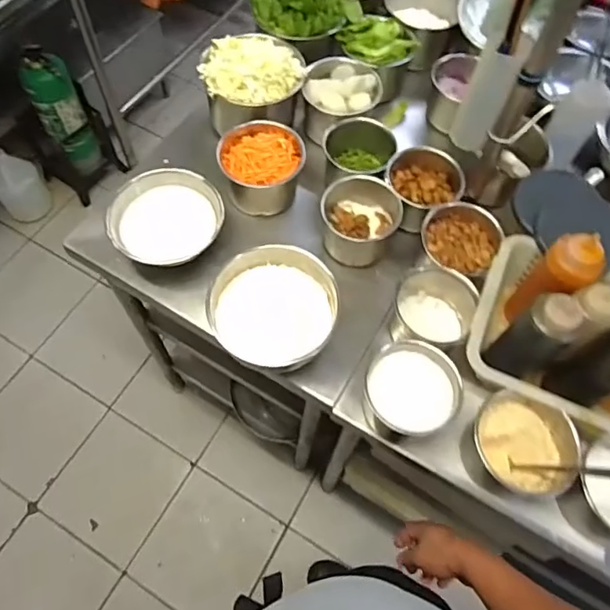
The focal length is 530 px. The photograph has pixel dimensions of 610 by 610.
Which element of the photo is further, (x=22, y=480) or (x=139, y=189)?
(x=22, y=480)

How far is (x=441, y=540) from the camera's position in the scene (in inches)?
28.23

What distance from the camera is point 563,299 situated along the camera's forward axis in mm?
592

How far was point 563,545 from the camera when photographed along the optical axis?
69.0cm

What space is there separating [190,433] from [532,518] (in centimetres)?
110.5

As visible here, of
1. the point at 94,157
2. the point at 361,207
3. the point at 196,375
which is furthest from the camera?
the point at 94,157

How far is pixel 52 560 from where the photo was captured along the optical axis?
1.455 meters

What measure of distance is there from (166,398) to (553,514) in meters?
1.170

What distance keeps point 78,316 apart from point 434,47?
130.8 centimetres

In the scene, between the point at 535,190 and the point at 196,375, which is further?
the point at 196,375

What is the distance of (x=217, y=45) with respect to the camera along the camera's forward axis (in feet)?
2.867

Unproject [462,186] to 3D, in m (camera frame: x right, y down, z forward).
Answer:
(0.253, -0.193, 0.832)

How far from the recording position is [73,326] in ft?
5.492

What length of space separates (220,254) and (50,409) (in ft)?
3.349

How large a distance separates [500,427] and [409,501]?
0.471m

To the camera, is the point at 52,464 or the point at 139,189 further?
the point at 52,464

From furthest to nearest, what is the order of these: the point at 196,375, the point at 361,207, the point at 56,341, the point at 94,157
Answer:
the point at 94,157 → the point at 56,341 → the point at 196,375 → the point at 361,207

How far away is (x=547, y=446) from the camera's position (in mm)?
690

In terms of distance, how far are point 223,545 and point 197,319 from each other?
96.0 centimetres

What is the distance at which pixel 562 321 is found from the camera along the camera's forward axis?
0.599 m

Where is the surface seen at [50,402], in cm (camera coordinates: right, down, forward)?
(-75.2, 28.3, 157.0)

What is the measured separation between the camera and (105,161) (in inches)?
75.72

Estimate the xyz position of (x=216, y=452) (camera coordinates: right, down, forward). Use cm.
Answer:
(-26.4, 42.8, 158.5)
